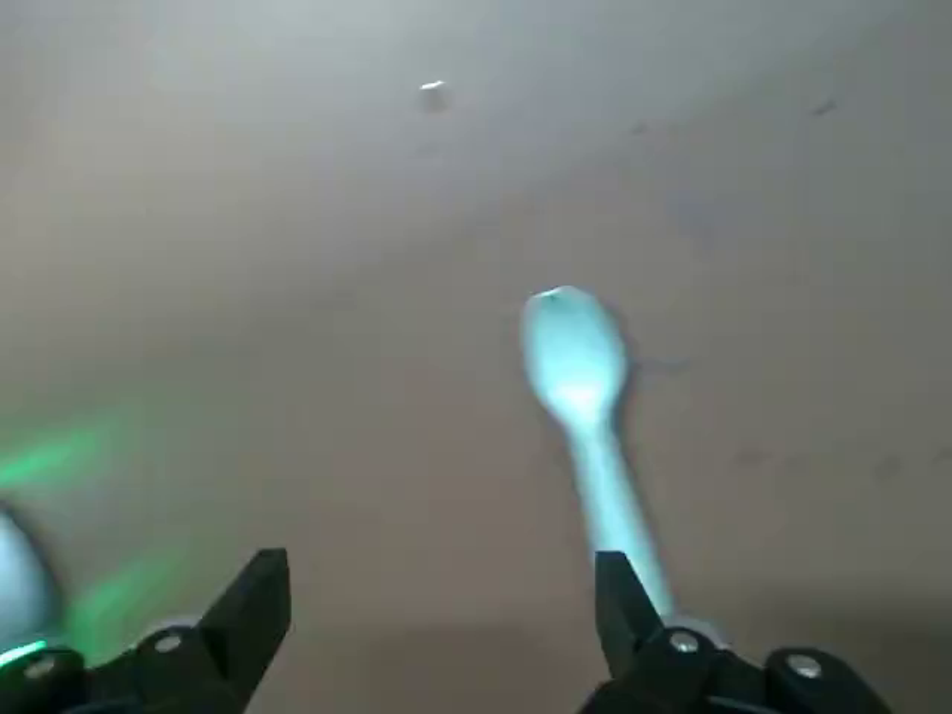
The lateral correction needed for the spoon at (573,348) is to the right.
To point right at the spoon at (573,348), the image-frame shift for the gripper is up.
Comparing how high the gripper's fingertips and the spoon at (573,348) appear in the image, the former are lower.
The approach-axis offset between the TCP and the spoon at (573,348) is 6.8 cm.
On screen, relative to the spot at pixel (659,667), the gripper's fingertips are higher.
